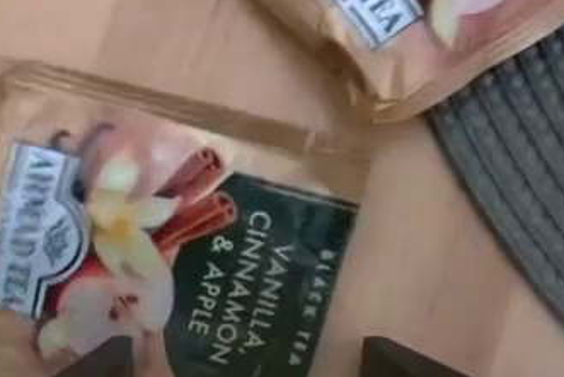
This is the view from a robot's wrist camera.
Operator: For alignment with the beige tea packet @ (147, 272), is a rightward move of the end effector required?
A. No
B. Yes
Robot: A
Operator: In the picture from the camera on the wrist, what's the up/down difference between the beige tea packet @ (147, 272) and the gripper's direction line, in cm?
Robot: up: 1.7 centimetres
